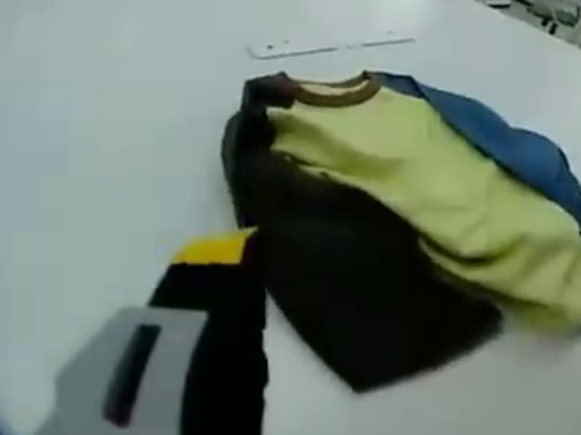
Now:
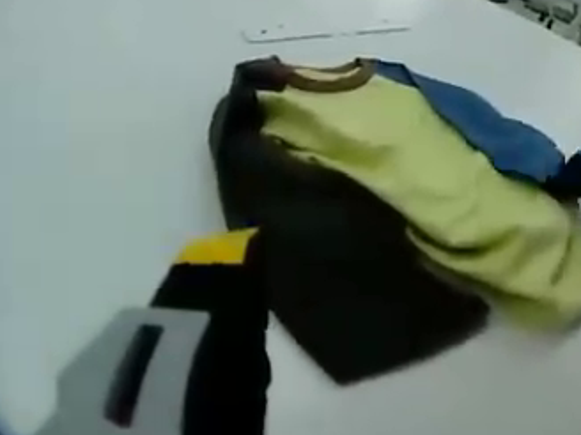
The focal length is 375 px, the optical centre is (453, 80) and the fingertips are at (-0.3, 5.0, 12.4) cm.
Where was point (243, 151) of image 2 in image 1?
[255, 167]
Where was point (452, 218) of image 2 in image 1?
[463, 228]
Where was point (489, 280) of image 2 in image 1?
[500, 288]
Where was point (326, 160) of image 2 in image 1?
[337, 174]
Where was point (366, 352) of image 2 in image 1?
[382, 361]
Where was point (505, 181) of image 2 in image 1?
[514, 189]
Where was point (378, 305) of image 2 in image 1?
[392, 314]
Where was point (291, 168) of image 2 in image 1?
[302, 183]
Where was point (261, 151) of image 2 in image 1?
[272, 167]
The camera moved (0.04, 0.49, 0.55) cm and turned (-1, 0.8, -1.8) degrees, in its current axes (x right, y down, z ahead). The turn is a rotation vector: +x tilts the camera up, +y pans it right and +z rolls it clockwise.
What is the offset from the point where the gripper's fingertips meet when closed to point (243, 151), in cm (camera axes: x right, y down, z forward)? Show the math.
Same point in image 1: (255, 167)
Lens distortion: too large to triangulate
Estimated depth ≈ 24.7 cm
Right of the camera ≈ -15.9 cm
Down from the camera ≈ 5.4 cm
Offset = (right, down, depth) − fingertips = (-15.9, 5.4, 24.7) − (-0.3, 5.0, 12.4) = (-15.6, 0.4, 12.3) cm
Is that point where the fingertips would close? no
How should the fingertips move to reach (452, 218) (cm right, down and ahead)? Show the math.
Same point in image 1: (463, 228)
Lens distortion: small
Corrected for the turn = (463, 228) rotated by (1, -0.8, 1.8) degrees = (453, 221)
Parallax in y = 221 − 218 = 3 px, too small to triangulate
Estimated depth ≈ 24.6 cm
Right of the camera ≈ -0.1 cm
Down from the camera ≈ 9.6 cm
Offset = (right, down, depth) − fingertips = (-0.1, 9.6, 24.6) − (-0.3, 5.0, 12.4) = (0.2, 4.6, 12.2) cm
Is that point where the fingertips would close? no
